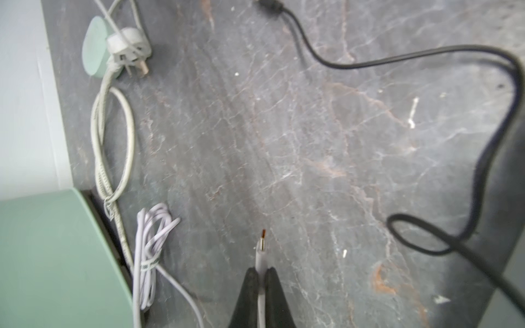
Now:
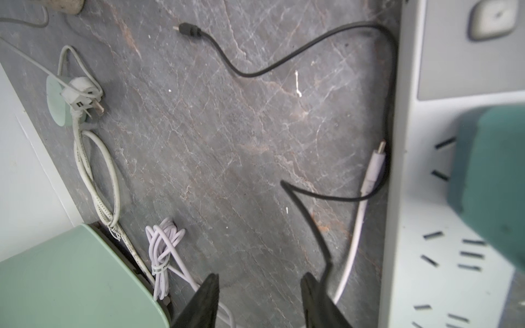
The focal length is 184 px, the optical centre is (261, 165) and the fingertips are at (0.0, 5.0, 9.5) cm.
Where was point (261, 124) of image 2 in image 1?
[345, 145]
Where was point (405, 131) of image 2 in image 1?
out of view
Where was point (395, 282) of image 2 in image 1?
out of view
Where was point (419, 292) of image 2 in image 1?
out of view
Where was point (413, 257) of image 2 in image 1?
out of view
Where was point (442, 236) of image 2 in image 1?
out of view
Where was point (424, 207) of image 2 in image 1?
out of view
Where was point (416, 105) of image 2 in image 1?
out of view
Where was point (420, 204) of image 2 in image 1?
out of view
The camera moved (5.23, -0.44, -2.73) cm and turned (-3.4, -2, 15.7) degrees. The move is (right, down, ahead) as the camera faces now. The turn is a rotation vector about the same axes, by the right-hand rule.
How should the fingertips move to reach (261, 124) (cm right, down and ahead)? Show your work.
Match in image 1: (345, 145)
Lens distortion: small
Without the rotation = (345, 145) rotated by (3.4, 2, -15.7) degrees = (344, 110)
Shift in x = 344 - 261 = 83 px
Pixels from centre = 344 - 261 = 83 px
Depth = (focal length × move right - pixels from centre × move ahead) / shift = (184 × 5.23 - 83 × (-2.73)) / 83 = (962.32 - (-226.59)) / 83 = 1188.91 / 83 = 14.3 cm
Right of the camera ≈ 0.0 cm
Down from the camera ≈ -3.0 cm
From the fingertips = (right, down, depth) - fingertips = (0.0, -3.0, 14.3) - (0.0, 5.0, 9.5) = (0.0, -8.0, 4.8) cm
Is that point where the fingertips would close? no
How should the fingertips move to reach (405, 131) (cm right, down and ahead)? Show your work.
Match in image 1: out of view, so can't triangulate
Estimated depth ≈ 8.2 cm
Right of the camera = (x - centre x) × depth / focal length = (405 - 261) × 8.2 / 184 = 6.4 cm
Down from the camera = (y - centre y) × depth / focal length = (131 - 165) × 8.2 / 184 = -1.5 cm
From the fingertips = (right, down, depth) - fingertips = (6.4, -1.5, 8.2) - (0.0, 5.0, 9.5) = (6.4, -6.5, -1.3) cm
Is that point where the fingertips would close? no
